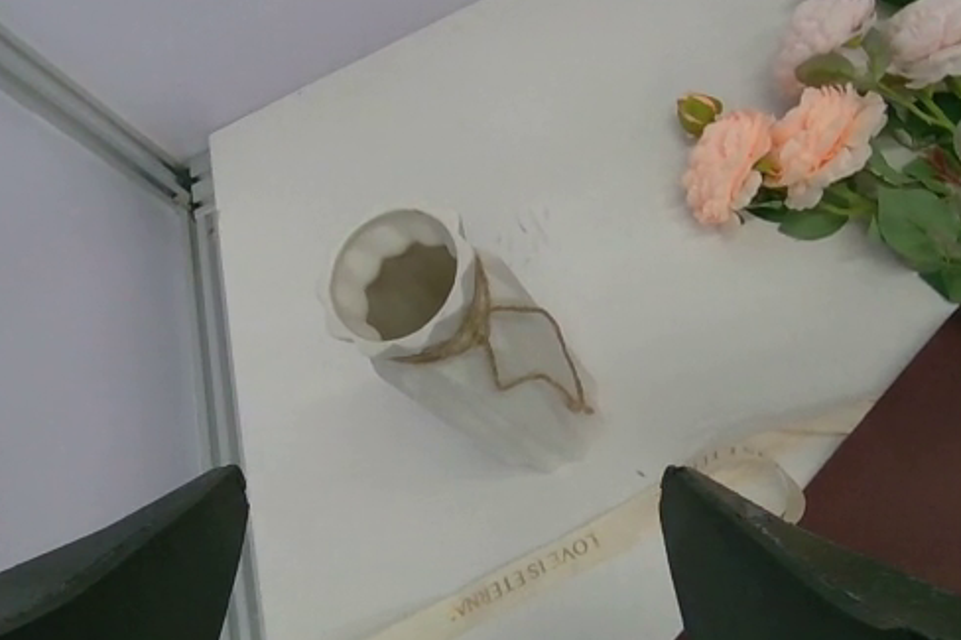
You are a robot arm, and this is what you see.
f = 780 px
How big is the gap between the gripper tips and the cream ribbon near x=751, y=459? (Unit: m)
0.367 metres
Side offset from my fingertips to the vase near x=448, y=325? (Unit: m)
Left: 0.003 metres
Report the depth value at the vase near x=448, y=325. (Unit: m)
0.306 metres
